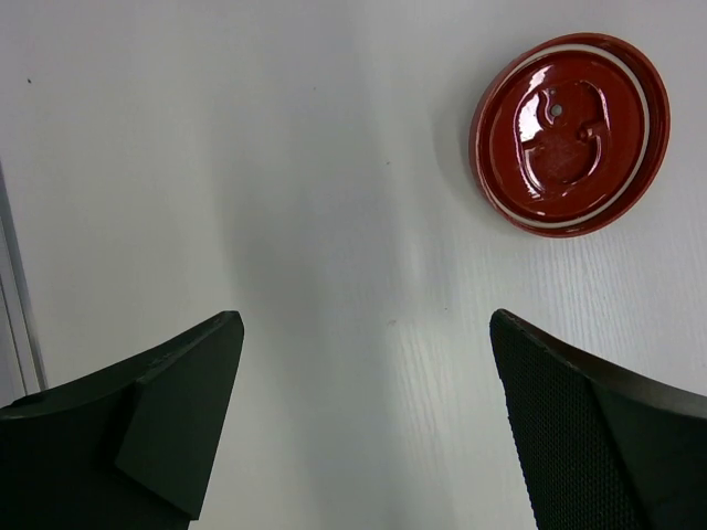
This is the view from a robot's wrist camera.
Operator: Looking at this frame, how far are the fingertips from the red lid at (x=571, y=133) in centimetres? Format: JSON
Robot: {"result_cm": 20.1}
